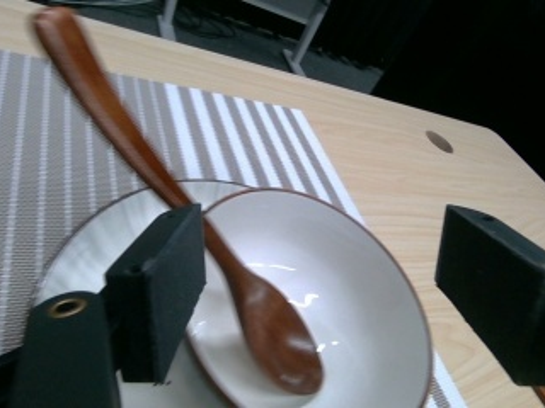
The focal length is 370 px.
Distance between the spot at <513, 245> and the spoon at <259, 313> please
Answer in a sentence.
The direct distance between the spot at <513, 245> and the spoon at <259, 313> works out to 0.114 metres.
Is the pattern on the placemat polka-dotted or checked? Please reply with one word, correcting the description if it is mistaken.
Striped.
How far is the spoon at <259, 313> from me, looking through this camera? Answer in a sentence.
In this image, the depth of the spoon at <259, 313> is roughly 0.164 metres.
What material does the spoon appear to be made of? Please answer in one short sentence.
The spoon appears to be made of wood.
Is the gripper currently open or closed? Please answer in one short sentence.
The gripper is open.
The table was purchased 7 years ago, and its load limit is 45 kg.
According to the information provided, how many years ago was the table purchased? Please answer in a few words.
7 years ago.
